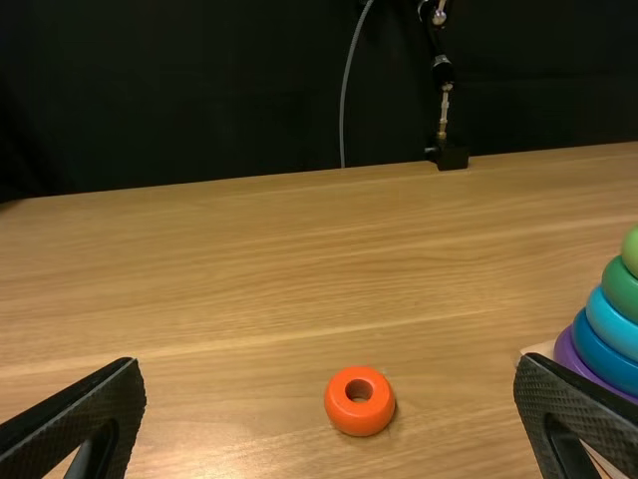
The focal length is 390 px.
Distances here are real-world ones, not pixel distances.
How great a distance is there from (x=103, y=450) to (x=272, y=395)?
0.679ft

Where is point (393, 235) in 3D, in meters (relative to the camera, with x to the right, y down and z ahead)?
(0.079, -0.003, 0.436)

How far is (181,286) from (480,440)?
11.00 inches

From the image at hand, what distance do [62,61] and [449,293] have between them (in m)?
0.655

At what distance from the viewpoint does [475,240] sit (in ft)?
1.359

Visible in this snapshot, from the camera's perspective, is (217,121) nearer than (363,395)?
No

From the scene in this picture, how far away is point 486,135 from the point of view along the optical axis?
0.768 m

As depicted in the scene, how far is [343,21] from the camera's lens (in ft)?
1.999

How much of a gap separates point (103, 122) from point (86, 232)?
26.0 cm

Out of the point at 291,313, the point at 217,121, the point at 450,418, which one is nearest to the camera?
the point at 450,418

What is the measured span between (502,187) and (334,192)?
0.753 feet

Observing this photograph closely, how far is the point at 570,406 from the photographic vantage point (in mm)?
65

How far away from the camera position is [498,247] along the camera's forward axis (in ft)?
1.314

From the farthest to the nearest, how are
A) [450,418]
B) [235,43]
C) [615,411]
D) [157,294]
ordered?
[235,43] → [157,294] → [450,418] → [615,411]

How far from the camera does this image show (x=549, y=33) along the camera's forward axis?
0.685 m

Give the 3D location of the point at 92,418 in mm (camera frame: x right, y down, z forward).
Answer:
(-38, 30, 64)

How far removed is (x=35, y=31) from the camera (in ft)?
1.879

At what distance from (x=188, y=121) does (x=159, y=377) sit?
0.495m

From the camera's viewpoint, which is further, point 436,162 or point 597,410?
point 436,162

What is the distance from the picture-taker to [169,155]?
0.684 meters

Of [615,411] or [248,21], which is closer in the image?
[615,411]

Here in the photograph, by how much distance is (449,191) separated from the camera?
1.722 feet

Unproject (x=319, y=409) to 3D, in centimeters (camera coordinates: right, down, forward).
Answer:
(-0.2, 11.1, 25.1)
